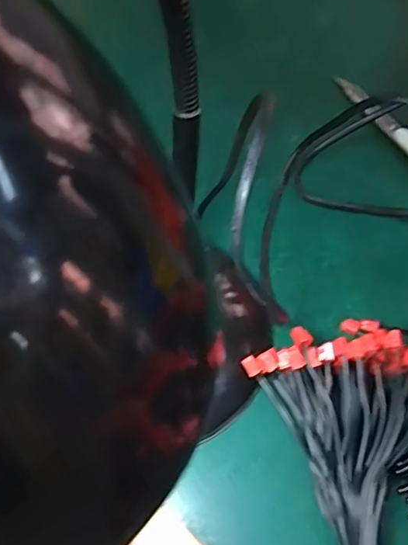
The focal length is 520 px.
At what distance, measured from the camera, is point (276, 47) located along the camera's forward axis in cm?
44.8

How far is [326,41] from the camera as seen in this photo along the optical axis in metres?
0.446

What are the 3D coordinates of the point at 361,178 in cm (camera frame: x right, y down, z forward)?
(11.1, -6.6, 37.1)

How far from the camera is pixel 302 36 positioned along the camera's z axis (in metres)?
0.452

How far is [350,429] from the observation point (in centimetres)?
26.5

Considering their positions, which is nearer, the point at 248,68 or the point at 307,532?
the point at 307,532

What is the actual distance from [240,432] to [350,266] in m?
0.130

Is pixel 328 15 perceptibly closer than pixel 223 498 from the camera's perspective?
No

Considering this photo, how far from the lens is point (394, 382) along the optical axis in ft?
0.892

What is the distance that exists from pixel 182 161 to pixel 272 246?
4.83 inches

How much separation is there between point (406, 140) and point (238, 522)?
0.282 meters

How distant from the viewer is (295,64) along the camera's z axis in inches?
17.25

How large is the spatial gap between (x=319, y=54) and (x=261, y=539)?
0.368 metres

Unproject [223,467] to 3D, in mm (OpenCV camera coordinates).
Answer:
(10, 103, 274)

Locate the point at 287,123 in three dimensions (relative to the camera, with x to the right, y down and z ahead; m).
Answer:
(0.063, -0.112, 0.399)

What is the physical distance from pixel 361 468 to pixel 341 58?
326mm

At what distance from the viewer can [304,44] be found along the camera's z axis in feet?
1.466

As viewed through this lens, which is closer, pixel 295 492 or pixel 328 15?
pixel 295 492

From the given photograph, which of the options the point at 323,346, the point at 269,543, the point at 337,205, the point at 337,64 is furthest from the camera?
the point at 337,64

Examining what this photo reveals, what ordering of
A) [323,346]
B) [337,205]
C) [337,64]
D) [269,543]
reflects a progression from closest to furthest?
1. [269,543]
2. [323,346]
3. [337,205]
4. [337,64]

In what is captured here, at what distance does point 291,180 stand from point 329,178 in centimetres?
2.7

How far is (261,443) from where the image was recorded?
0.922 feet

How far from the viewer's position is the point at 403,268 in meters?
0.339
